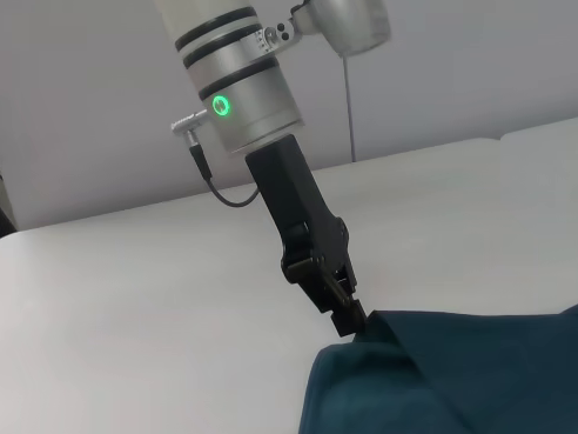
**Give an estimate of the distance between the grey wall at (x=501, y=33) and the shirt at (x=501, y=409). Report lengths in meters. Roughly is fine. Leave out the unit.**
0.52

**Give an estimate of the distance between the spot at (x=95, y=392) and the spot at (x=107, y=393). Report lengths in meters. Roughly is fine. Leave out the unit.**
0.01

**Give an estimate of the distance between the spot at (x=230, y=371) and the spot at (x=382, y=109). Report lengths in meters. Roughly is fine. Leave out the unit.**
0.42

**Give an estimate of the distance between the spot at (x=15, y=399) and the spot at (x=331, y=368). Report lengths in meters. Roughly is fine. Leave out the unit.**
0.23

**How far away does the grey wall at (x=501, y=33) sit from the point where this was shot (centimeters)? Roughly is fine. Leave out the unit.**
83

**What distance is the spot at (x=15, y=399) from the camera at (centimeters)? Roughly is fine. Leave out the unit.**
53

